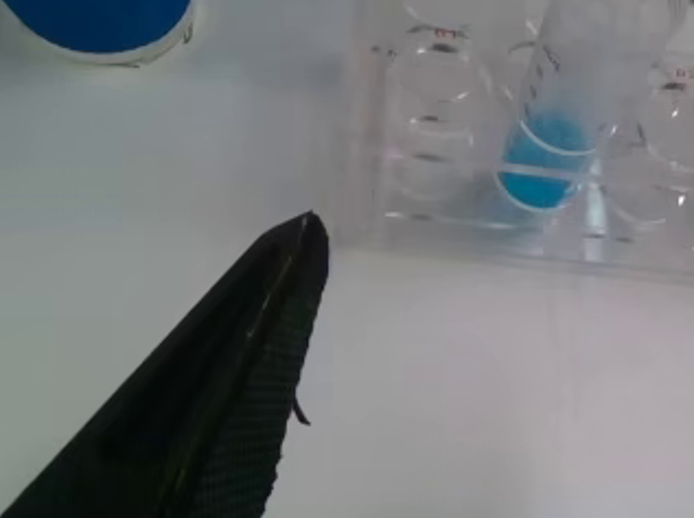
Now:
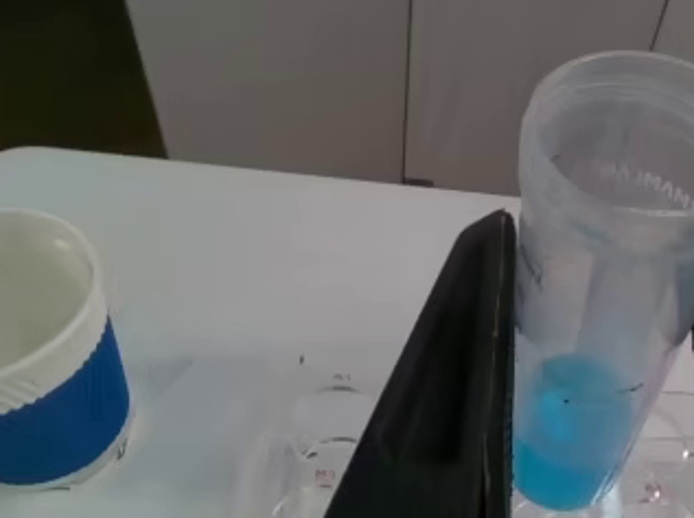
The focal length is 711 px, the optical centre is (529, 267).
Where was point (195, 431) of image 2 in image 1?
[265, 24]
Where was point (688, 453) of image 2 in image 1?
out of view
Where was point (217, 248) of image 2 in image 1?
out of view
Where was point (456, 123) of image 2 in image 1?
out of view
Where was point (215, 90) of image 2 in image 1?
out of view
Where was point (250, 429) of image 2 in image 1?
[325, 28]
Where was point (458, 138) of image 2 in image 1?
out of view
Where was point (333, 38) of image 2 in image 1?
out of view
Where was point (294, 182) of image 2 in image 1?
out of view
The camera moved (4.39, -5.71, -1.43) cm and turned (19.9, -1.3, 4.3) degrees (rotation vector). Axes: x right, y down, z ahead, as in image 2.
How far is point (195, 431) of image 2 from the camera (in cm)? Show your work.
Same point in image 1: (265, 24)
Lens distortion: small
With the camera's turn undone = (265, 24) rotated by (-19.9, 1.3, -4.3) degrees = (288, 299)
Parallax in y = 299 - 431 = -132 px
Pixels from centre = 299 - 267 = 32 px
Depth = (focal length * move down - pixels from centre * move ahead) / parallax = (711 * (-5.71) - 32 * (-1.43)) / (-132) = (-4059.81 - (-45.76)) / (-132) = -4014.05 / (-132) = 30.4 cm
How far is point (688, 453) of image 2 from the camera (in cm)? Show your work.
Same point in image 1: out of view, so can't triangulate
Estimated depth ~ 25.9 cm
